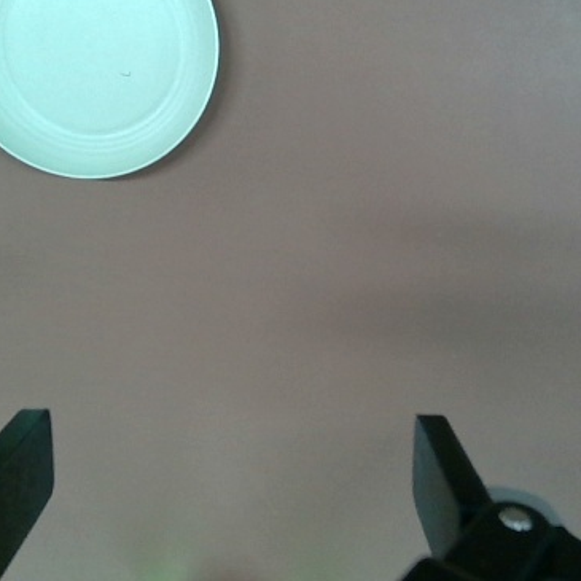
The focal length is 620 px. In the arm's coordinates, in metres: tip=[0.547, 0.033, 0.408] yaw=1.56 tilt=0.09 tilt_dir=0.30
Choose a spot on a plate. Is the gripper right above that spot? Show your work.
Plate: at (81, 27)
Where the gripper would land: (250, 178)
Gap right in the image ≈ -0.142 m
Gap up in the image ≈ 0.132 m
Image right, in the arm's axes = (cos(yaw), sin(yaw)) = (cos(1.56), sin(1.56)) = (0.011, 1.000)
Image up, in the arm's axes = (-sin(yaw), cos(yaw)) = (-1.000, 0.011)
Move = gap right × image right + gap up × image up = -0.142 × (0.011, 1.000) + 0.132 × (-1.000, 0.011) = (-0.134, -0.141) m
New position = tip + move = (0.547, 0.033) + (-0.134, -0.141) = (0.413, -0.108) m
Distance to move = √((-0.134)² + (-0.141)²) = 0.195 m
Lined up (within 0.02 m)? 0.195 ≥ 0.02, so no
